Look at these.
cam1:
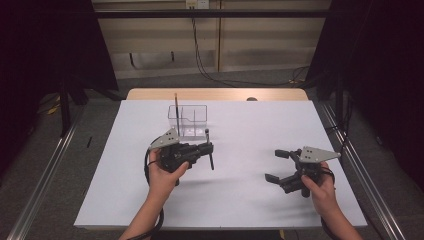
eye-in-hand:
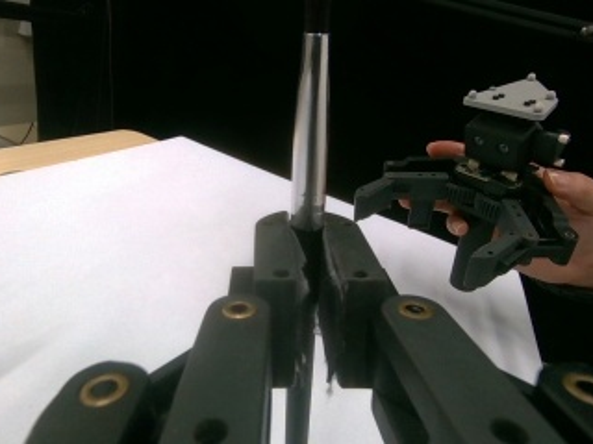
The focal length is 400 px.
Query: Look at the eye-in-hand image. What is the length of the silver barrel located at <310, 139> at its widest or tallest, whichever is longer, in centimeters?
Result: 4 cm
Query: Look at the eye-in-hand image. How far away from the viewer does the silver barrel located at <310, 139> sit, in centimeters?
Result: 9 cm
